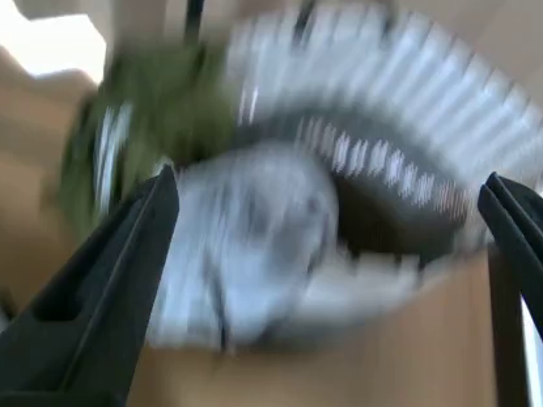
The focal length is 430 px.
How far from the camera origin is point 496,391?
835 mm

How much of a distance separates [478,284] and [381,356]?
335mm

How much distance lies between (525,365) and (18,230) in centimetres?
97.9

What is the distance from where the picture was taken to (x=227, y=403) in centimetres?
69.1

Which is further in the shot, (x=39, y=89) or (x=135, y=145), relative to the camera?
(x=39, y=89)

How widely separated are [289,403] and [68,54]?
0.810 meters

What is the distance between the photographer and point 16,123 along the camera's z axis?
2.697 ft

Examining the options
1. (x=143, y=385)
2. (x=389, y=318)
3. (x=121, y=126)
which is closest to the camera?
(x=121, y=126)

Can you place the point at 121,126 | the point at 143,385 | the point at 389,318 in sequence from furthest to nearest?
the point at 389,318, the point at 143,385, the point at 121,126

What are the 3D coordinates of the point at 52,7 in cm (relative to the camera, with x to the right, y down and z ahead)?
(-39.6, -35.7, 80.2)

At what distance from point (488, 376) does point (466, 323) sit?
0.363ft

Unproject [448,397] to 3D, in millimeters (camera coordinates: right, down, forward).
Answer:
(344, 377, 801)

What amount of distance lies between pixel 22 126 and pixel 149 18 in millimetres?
310

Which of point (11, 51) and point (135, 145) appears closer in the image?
point (135, 145)

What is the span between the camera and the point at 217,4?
0.774 m

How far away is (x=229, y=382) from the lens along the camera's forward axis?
27.84 inches

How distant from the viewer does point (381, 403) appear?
0.758 m

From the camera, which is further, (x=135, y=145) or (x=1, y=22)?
(x=1, y=22)

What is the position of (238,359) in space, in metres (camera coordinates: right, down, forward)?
(-0.054, 0.265, 0.729)

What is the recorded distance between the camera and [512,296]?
908mm

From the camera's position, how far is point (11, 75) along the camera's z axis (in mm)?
862

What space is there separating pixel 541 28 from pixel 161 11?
2.205 feet

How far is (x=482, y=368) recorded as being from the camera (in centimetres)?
85.1
